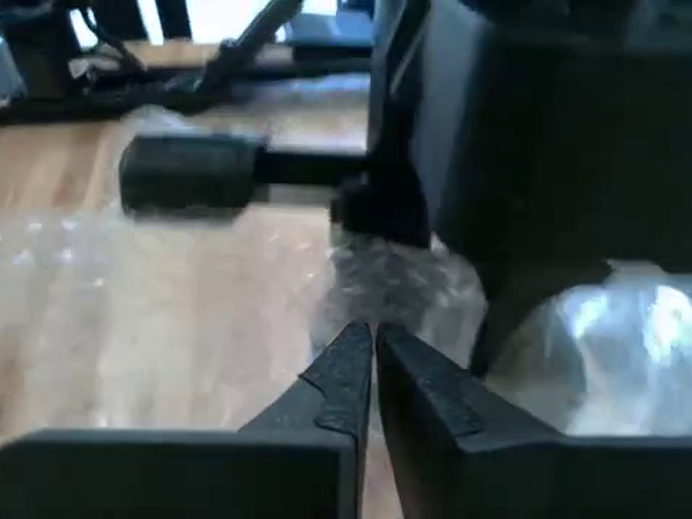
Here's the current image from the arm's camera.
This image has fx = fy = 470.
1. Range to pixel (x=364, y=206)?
12.9 cm or so.
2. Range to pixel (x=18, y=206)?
35.5 cm or so.
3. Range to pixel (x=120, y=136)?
42.9 cm or so.
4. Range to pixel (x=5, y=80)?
42.6 cm or so.
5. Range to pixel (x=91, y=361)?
26.4 cm or so.
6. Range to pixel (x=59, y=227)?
34.2 cm or so.
